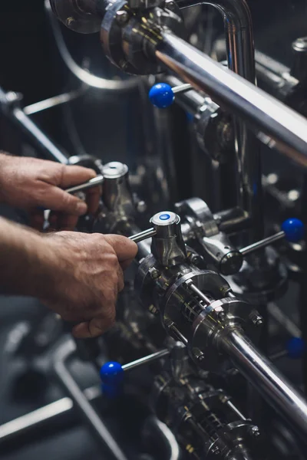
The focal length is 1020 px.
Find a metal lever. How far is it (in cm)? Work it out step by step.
Position in the image: (118, 371)
Edges: (102, 384), (166, 349)
Apparent size = √((166 − 102)² + (384 − 349)²) = 73 px
Actual size ≈ 10.8 cm
Distance from the camera = focal length × actual size / apparent size = 1020 × 10.8 / 73 = 150.9 cm
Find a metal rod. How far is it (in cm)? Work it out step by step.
Position in the image: (146, 359)
Edges: (123, 368), (169, 350)
Apparent size = √((169 − 123)² + (368 − 350)²) = 49 px
Actual size ≈ 7.3 cm
Distance from the camera = focal length × actual size / apparent size = 1020 × 7.3 / 49 = 152.0 cm
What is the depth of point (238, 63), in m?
1.472
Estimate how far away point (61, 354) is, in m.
2.195
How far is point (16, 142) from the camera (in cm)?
208.3
